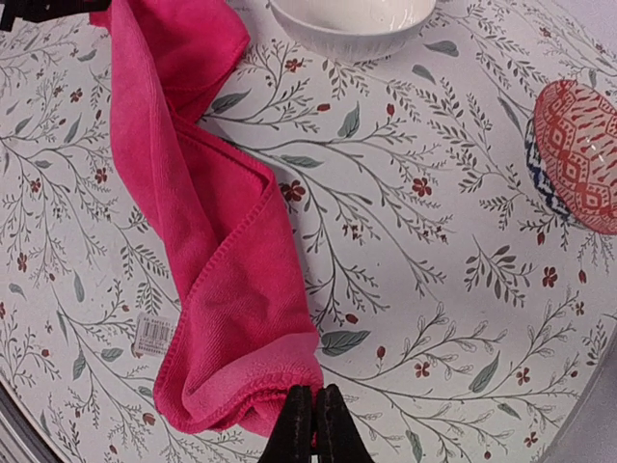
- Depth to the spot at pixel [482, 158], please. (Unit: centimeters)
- 22.3 centimeters
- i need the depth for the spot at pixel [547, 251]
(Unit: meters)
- 0.210 meters
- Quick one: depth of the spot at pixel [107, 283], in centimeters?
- 21.9 centimeters
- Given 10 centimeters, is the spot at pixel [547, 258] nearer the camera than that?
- no
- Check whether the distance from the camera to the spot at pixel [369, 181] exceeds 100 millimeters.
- yes
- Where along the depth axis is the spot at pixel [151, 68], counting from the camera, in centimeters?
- 19.9 centimeters
